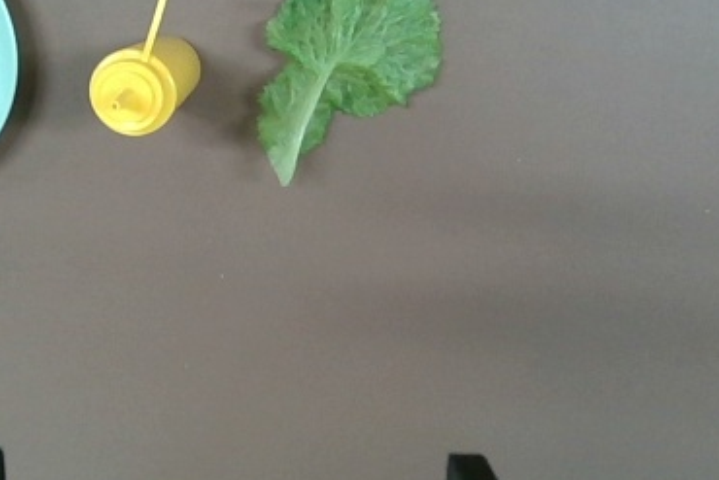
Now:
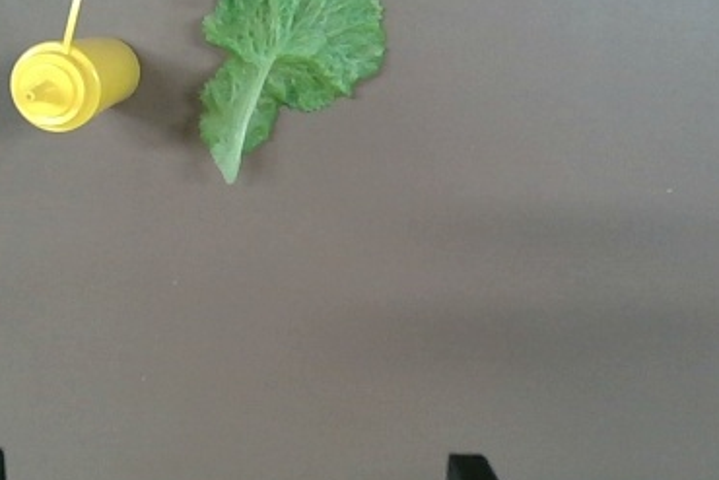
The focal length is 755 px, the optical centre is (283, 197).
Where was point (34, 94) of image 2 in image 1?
[118, 103]
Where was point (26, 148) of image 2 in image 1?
[87, 140]
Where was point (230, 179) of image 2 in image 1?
[284, 182]
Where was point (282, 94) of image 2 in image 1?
[338, 99]
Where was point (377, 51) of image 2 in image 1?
[433, 63]
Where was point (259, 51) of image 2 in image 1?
[319, 58]
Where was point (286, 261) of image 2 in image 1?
[331, 260]
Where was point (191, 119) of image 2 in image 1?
[247, 119]
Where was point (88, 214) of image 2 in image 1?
[142, 206]
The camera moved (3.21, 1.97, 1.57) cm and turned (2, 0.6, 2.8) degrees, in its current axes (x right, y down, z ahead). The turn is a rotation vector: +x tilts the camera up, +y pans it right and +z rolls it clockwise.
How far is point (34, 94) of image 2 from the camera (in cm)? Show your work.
In image 1: (118, 103)
Lens distortion: small
Without the rotation = (118, 103) rotated by (-2, -0.6, -2.8) degrees = (107, 138)
Shift in x = 107 - 34 = 73 px
Pixels from centre = 107 - 283 = -176 px
Depth = (focal length * move right - pixels from centre * move ahead) / shift = (755 * 3.21 - (-176) * 1.57) / 73 = (2423.55 - (-276.32)) / 73 = 2699.87 / 73 = 37.0 cm
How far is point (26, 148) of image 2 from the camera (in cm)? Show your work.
In image 1: (87, 140)
Lens distortion: small
Without the rotation = (87, 140) rotated by (-2, -0.6, -2.8) degrees = (77, 176)
Shift in x = 77 - 26 = 51 px
Pixels from centre = 77 - 283 = -206 px
Depth = (focal length * move right - pixels from centre * move ahead) / shift = (755 * 3.21 - (-206) * 1.57) / 51 = (2423.55 - (-323.42)) / 51 = 2746.97 / 51 = 53.9 cm
